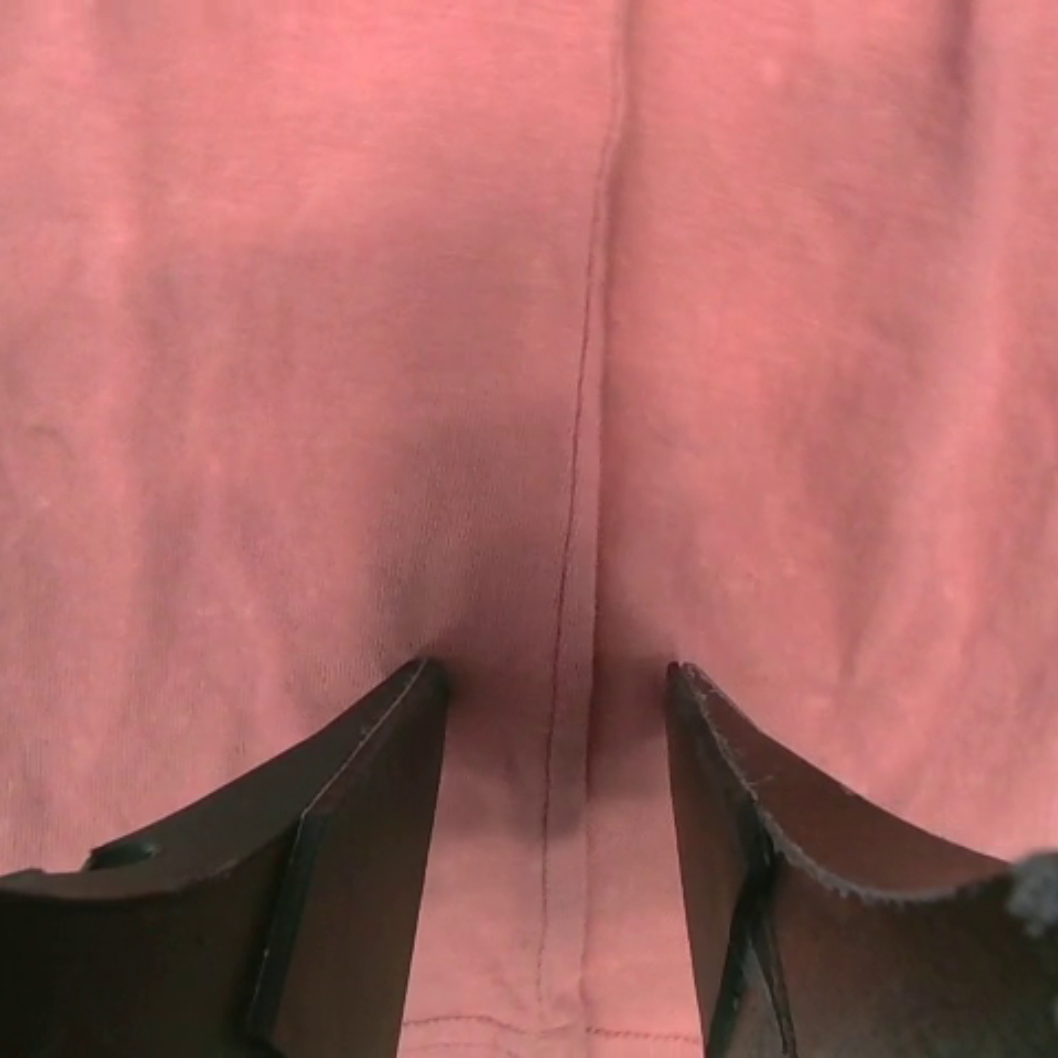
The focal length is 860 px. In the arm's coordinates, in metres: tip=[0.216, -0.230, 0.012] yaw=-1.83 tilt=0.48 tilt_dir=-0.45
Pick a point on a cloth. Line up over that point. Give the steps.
Cloth: at (779, 342)
Going straight down, the gripper lands at: (553, 678)
Error right in the image ≈ 0.036 m
Error up in the image ≈ 0.057 m
Image right, in the arm's axes = (cos(yaw), sin(yaw)) = (cos(-1.83), sin(-1.83)) = (-0.256, -0.967)
Image up, in the arm's axes = (-sin(yaw), cos(yaw)) = (0.967, -0.256)
Move = error right · image right + error up · image up = 0.036 · (-0.256, -0.967) + 0.057 · (0.967, -0.256) = (0.046, -0.049) m
Target = tip + move = (0.216, -0.230) + (0.046, -0.049) = (0.262, -0.279) m
Distance to move = √(0.046² + (-0.049)²) = 0.067 m
Lined up before the move (within 0.02 m)? 0.067 ≥ 0.02, so no
